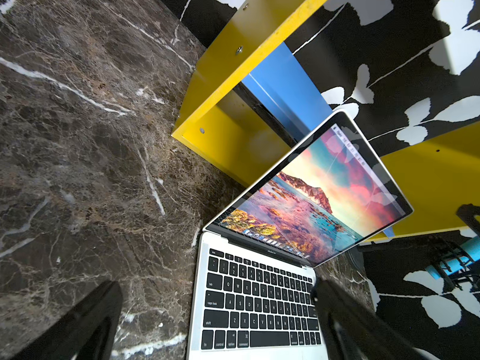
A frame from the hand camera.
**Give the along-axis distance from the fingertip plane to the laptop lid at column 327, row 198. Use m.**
0.167 m.

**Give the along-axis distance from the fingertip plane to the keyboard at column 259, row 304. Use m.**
0.123 m.

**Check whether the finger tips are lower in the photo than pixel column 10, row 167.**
Yes.

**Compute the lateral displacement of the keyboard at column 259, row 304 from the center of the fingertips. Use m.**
Right: 0.062 m.

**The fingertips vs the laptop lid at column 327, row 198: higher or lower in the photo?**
Lower.

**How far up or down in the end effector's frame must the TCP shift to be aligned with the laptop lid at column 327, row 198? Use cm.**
Down: 6.1 cm.

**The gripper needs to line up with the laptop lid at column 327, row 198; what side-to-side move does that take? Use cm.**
Right: 14.9 cm.

